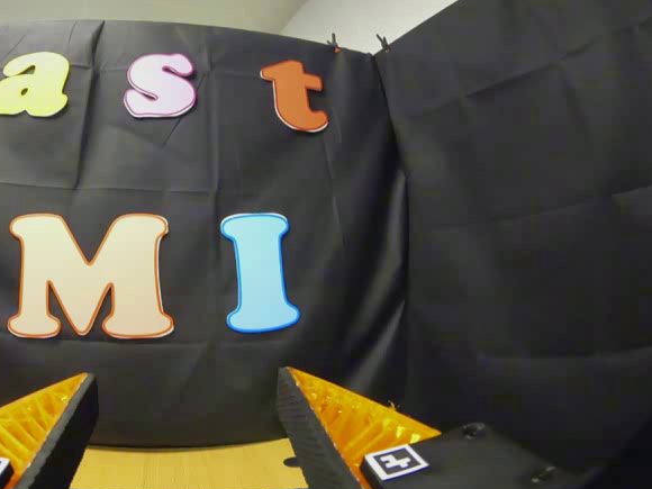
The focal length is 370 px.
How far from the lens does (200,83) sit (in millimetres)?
763

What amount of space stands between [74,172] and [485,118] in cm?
100.6

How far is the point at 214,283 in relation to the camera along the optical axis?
73.2 centimetres

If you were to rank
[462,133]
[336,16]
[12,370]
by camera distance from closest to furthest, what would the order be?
[12,370] → [462,133] → [336,16]

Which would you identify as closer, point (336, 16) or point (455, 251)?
point (455, 251)

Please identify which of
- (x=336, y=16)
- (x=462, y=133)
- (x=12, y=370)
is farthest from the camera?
(x=336, y=16)

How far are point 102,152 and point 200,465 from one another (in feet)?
2.680

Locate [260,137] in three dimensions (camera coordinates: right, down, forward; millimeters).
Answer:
(-150, -293, 824)

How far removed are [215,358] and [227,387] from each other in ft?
0.289

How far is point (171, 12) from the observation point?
50.47 inches

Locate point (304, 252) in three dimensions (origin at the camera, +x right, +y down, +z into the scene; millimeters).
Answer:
(-51, 21, 849)

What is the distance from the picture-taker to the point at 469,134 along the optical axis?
2.850ft

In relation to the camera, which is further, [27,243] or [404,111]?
[404,111]

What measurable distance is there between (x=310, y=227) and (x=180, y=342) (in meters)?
0.423

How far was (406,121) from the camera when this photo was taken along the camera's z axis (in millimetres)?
1013

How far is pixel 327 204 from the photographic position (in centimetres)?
89.5

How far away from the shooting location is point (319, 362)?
857 millimetres

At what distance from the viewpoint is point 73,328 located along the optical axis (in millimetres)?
572

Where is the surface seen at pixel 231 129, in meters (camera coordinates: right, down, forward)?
(-0.214, -0.310, 0.788)

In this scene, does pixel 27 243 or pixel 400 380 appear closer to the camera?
pixel 27 243

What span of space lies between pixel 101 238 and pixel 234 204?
0.305 metres

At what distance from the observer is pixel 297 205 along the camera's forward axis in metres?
0.856

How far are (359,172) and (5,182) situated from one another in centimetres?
87.3
